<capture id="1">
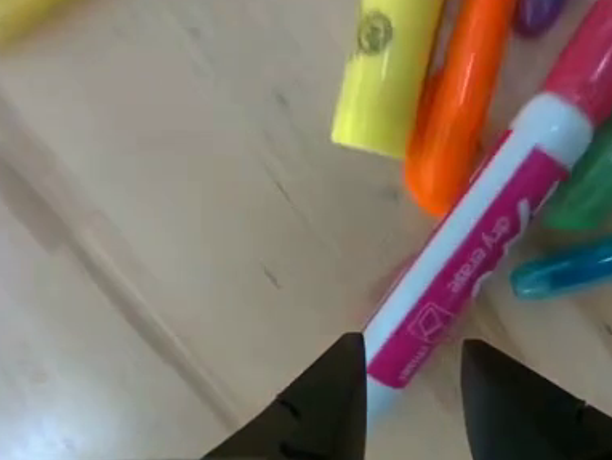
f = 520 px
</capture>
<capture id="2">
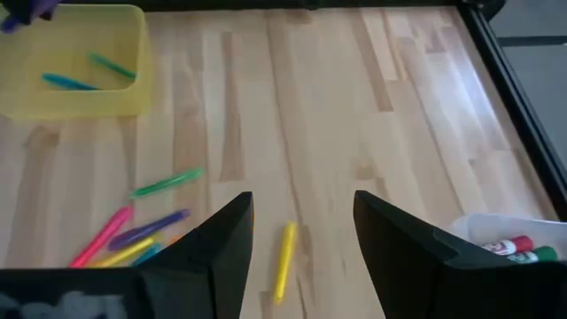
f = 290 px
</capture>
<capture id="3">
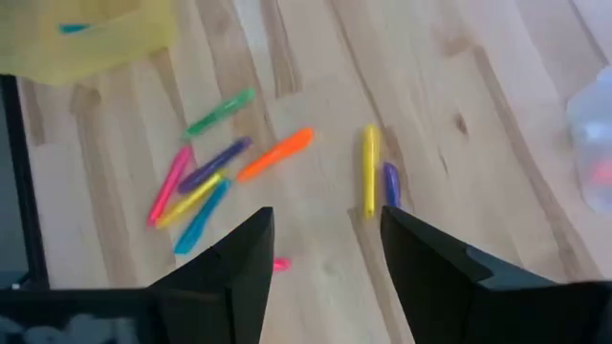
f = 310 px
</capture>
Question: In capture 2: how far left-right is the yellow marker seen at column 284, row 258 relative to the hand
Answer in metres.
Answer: Left: 0.007m.

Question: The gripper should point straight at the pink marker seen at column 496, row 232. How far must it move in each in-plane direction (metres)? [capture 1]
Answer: Right: 0.018m and up: 0.023m.

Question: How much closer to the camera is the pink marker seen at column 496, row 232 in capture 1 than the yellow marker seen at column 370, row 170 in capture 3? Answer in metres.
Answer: 0.176m.

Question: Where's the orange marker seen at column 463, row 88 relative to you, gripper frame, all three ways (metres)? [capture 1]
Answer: Right: 0.011m, up: 0.054m and forward: 0.028m.

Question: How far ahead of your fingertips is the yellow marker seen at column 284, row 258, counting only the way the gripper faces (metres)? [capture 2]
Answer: 0.167m.

